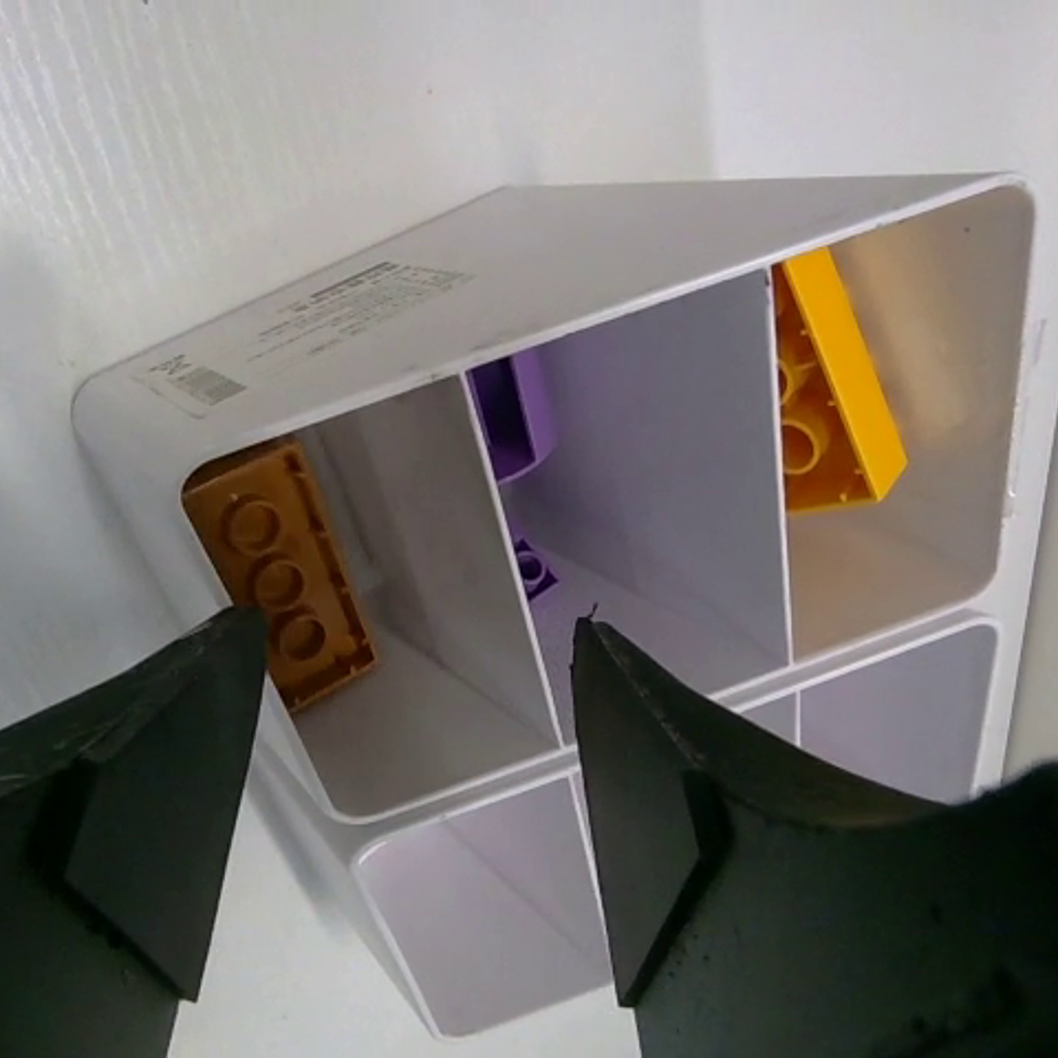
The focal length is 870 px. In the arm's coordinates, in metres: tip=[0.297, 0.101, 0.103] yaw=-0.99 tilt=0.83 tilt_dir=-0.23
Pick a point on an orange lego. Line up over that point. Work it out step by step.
Orange lego: pixel (254, 505)
Spot straight below the gripper: (257, 537)
Offset right in the picture ≈ 0.000 m
Offset up in the picture ≈ 0.007 m
Picture right, in the arm's axes = (cos(yaw), sin(yaw)) = (cos(-0.99), sin(-0.99)) = (0.549, -0.836)
Picture up, in the arm's axes = (-sin(yaw), cos(yaw)) = (0.836, 0.549)
Move = offset right × picture right + offset up × picture up = 0.000 × (0.549, -0.836) + 0.007 × (0.836, 0.549) = (0.006, 0.004) m
Goal = tip + move = (0.297, 0.101) + (0.006, 0.004) = (0.303, 0.105) m
Length of the move = √(0.006² + 0.004²) = 0.007 m
Already lined up (within 0.02 m)? 0.007 < 0.02, so yes
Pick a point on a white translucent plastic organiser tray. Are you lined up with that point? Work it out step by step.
White translucent plastic organiser tray: pixel (847, 627)
Spot straight below the gripper: (257, 537)
Offset right in the picture ≈ 0.104 m
Offset up in the picture ≈ -0.020 m
Picture right, in the arm's axes = (cos(yaw), sin(yaw)) = (cos(-0.99), sin(-0.99)) = (0.549, -0.836)
Picture up, in the arm's axes = (-sin(yaw), cos(yaw)) = (0.836, 0.549)
Move = offset right × picture right + offset up × picture up = 0.104 × (0.549, -0.836) + (-0.020) × (0.836, 0.549) = (0.040, -0.098) m
Goal = tip + move = (0.297, 0.101) + (0.040, -0.098) = (0.337, 0.003) m
Length of the move = √(0.040² + (-0.098)²) = 0.106 m
Lined up (within 0.02 m)? 0.106 ≥ 0.02, so no
